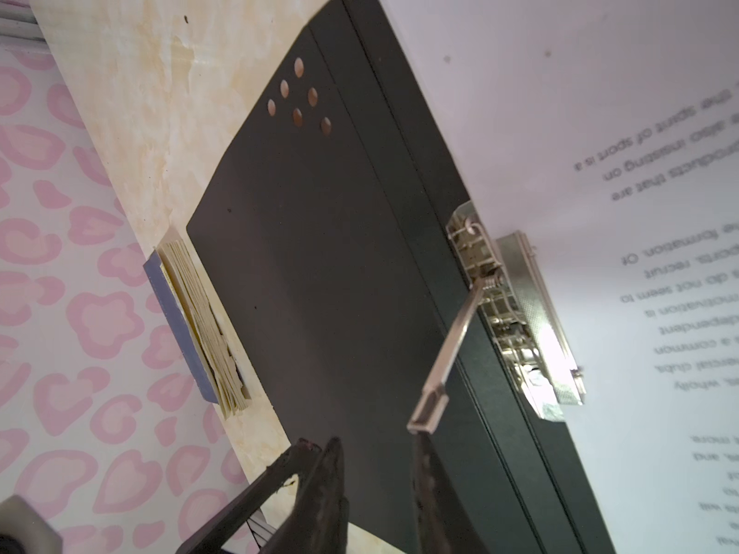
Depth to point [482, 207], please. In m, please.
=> 0.120 meters.
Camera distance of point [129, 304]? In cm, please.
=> 46.8 centimeters.
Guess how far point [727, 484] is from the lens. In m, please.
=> 0.102 meters.
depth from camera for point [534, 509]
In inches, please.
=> 6.1 inches.
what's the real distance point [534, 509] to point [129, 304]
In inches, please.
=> 21.4 inches.
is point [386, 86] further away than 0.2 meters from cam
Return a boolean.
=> False
